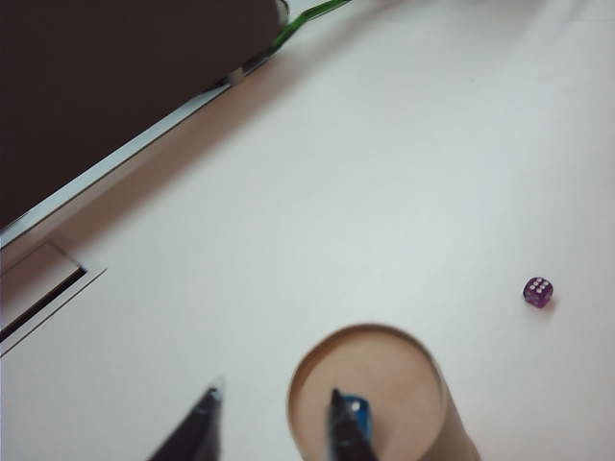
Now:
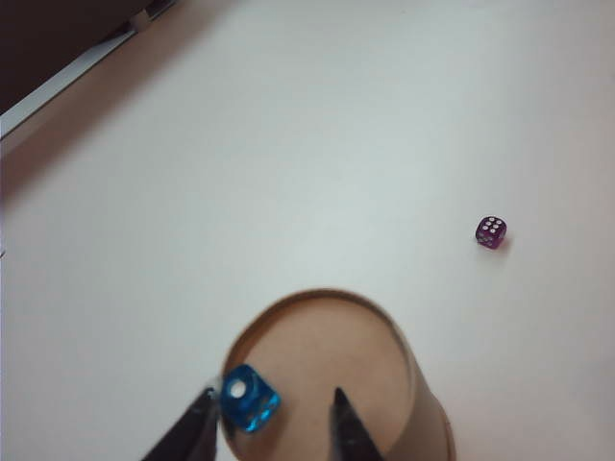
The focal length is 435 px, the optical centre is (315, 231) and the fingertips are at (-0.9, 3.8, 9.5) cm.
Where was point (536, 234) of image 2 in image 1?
[582, 298]
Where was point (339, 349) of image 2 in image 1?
[385, 375]
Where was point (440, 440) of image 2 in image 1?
out of view
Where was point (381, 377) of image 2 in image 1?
[417, 401]
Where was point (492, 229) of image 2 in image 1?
[539, 289]
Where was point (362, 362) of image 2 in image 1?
[403, 388]
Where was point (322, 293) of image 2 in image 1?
[374, 327]
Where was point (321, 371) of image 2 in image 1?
[369, 392]
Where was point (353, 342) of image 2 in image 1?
[396, 370]
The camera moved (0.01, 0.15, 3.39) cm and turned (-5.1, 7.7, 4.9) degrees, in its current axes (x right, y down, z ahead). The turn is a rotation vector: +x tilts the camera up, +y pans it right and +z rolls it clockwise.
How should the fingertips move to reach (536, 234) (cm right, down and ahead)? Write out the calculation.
Match in image 1: (582, 298)
Lens distortion: small
With the camera's turn undone = (582, 298) rotated by (5.1, -7.7, -4.9) degrees = (508, 237)
Shift in x = 508 - 536 = -28 px
Pixels from centre = 508 - 315 = 193 px
Depth = (focal length * move right - pixels from centre * move ahead) / shift = (435 * 0.01 - 193 * 3.39) / (-28) = (4.35 - 654.27) / (-28) = -649.92 / (-28) = 23.2 cm
Right of the camera = (x - centre x) * depth / focal length = (536 - 315) * 23.2 / 435 = 11.8 cm
Down from the camera = (y - centre y) * depth / focal length = (234 - 231) * 23.2 / 435 = 0.2 cm
From the fingertips = (right, down, depth) - fingertips = (11.8, 0.2, 23.2) - (-0.9, 3.8, 9.5) = (12.7, -3.6, 13.7) cm
Is that point where the fingertips would close? no
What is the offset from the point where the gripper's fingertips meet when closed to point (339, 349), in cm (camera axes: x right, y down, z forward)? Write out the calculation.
Match in image 1: (385, 375)
Lens distortion: small
With the camera's turn undone = (385, 375) rotated by (5.1, -7.7, -4.9) degrees = (335, 328)
Shift in y = 328 - 349 = -21 px
Pixels from centre = 328 - 231 = 97 px
Depth = (focal length * move down - pixels from centre * move ahead) / shift = (435 * 0.15 - 97 * 3.39) / (-21) = (65.25 - 328.83) / (-21) = -263.58 / (-21) = 12.6 cm
Right of the camera = (x - centre x) * depth / focal length = (339 - 315) * 12.6 / 435 = 0.7 cm
Down from the camera = (y - centre y) * depth / focal length = (349 - 231) * 12.6 / 435 = 3.4 cm
From the fingertips = (right, down, depth) - fingertips = (0.7, 3.4, 12.6) - (-0.9, 3.8, 9.5) = (1.6, -0.4, 3.1) cm
Is that point where the fingertips would close? no
